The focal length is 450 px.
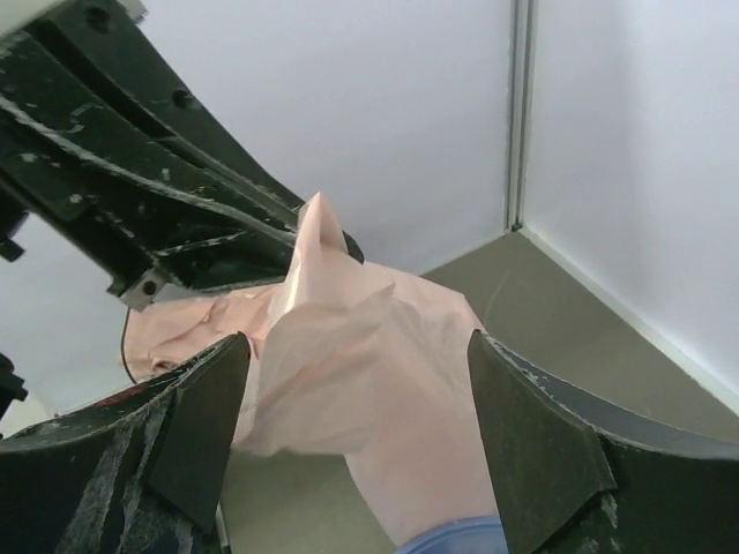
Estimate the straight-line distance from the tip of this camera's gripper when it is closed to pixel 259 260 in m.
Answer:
0.050

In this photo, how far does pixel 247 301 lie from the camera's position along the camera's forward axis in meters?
0.651

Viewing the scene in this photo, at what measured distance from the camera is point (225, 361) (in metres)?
0.124

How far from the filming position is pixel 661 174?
0.617 metres

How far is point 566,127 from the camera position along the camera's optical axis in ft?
2.441

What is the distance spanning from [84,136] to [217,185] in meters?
0.041

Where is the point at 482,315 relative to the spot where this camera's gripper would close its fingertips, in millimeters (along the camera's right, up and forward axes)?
(207, -43, 669)

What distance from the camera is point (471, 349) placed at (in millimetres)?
149

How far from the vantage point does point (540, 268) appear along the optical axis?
87.6 centimetres

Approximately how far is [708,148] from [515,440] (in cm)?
61.0

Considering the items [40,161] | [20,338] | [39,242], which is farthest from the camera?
[20,338]

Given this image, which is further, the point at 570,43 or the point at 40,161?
the point at 570,43

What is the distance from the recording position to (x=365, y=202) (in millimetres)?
813

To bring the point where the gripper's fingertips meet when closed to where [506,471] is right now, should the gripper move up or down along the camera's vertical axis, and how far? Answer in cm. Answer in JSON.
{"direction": "down", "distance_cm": 2.7}

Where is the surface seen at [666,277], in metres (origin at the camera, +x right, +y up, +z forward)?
(0.450, 0.005, 0.678)

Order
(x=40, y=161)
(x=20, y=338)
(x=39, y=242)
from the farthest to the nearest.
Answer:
(x=20, y=338) > (x=39, y=242) > (x=40, y=161)

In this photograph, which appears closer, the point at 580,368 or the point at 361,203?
the point at 580,368

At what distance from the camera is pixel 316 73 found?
2.100ft

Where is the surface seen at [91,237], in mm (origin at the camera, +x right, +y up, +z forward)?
(-107, 17, 173)

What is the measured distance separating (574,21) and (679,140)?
229 millimetres

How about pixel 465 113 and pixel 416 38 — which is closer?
pixel 416 38

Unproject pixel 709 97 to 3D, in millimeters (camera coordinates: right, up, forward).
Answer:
(393, 212, 517)

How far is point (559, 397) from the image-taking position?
0.092 metres

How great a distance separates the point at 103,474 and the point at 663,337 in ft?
2.751

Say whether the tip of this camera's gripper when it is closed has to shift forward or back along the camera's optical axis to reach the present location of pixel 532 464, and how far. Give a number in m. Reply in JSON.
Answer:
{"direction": "back", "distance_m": 0.055}

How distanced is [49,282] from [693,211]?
0.914 m
